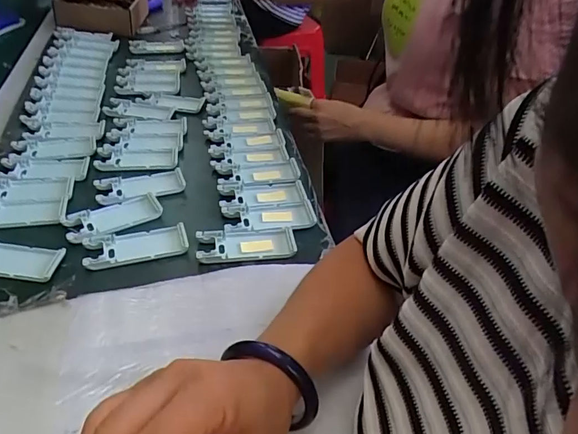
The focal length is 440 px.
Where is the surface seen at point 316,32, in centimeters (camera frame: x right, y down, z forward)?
(10.6, -71.5, 169.9)

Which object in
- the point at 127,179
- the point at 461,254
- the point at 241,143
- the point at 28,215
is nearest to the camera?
the point at 461,254

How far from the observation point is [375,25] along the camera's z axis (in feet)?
8.480

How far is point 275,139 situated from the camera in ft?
2.034

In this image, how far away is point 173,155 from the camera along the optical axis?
1.884 feet

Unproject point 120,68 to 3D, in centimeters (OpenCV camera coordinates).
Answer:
(-29.7, -26.1, 74.9)

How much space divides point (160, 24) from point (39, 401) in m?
0.849

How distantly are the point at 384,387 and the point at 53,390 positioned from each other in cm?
24.5

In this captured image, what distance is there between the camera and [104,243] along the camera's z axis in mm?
448

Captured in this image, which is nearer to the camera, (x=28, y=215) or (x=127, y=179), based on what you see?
(x=28, y=215)

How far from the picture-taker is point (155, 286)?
40.0cm

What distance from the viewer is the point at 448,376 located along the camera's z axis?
0.807 ft

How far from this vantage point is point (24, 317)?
1.202 ft

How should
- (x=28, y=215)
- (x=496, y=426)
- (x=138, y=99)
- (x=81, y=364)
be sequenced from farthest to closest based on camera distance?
(x=138, y=99), (x=28, y=215), (x=81, y=364), (x=496, y=426)

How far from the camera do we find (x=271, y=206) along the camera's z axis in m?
0.520

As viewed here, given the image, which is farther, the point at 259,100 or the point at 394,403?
the point at 259,100

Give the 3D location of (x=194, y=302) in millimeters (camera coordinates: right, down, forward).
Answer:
(-88, 79, 397)

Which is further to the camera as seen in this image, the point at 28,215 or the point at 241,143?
the point at 241,143

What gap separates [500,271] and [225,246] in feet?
0.977

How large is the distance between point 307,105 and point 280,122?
105 millimetres

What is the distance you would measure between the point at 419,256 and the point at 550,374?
105 mm

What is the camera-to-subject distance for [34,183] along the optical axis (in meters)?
0.507

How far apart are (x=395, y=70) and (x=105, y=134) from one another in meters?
0.455
